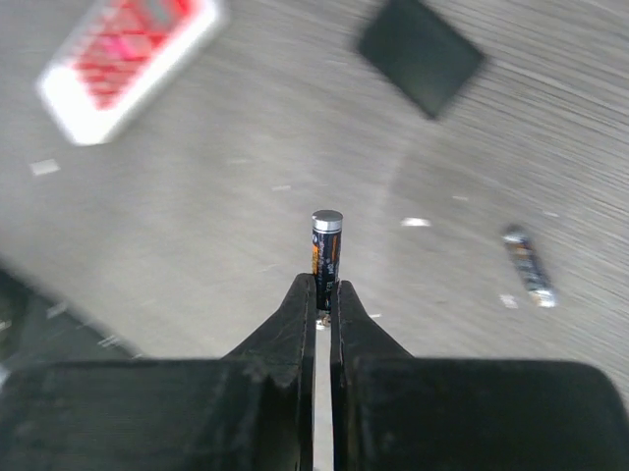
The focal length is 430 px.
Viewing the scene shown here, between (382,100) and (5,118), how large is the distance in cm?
29.2

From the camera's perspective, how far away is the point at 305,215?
25.8 centimetres

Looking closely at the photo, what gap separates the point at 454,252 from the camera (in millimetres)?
230

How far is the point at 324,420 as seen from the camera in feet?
0.31

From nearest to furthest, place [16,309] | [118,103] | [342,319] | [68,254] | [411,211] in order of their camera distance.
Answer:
[342,319] < [411,211] < [118,103] < [68,254] < [16,309]

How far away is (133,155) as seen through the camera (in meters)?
0.29

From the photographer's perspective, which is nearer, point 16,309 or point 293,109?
point 293,109

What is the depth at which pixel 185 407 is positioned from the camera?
0.03 metres

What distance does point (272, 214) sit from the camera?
265mm

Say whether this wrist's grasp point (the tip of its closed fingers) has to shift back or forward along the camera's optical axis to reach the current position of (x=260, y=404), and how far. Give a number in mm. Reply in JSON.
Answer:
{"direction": "back", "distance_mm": 111}

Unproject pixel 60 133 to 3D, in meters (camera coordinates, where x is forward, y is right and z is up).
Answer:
(0.315, -0.184, 0.074)

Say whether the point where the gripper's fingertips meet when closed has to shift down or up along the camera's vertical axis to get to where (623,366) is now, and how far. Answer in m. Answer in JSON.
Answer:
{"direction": "down", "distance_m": 0.051}

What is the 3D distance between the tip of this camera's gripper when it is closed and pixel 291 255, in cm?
11.9

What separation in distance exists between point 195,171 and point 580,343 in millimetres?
247

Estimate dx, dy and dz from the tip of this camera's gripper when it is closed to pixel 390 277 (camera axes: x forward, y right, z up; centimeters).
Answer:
(9.7, 4.0, -0.7)

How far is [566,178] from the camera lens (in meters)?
0.20

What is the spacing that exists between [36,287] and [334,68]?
305 millimetres

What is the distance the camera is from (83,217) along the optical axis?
325mm

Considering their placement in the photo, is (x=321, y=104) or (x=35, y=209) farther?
(x=35, y=209)

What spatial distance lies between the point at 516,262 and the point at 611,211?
0.05 meters

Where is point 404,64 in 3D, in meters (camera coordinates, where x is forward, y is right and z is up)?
(0.211, 0.045, 0.086)

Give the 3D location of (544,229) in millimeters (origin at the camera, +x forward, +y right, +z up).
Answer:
(210, 118, 3)

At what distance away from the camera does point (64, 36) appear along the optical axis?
295mm

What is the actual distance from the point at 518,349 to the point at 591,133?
0.12 m

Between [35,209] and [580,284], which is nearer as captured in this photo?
[580,284]

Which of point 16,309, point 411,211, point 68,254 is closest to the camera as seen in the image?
point 411,211

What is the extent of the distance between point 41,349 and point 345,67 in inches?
13.57
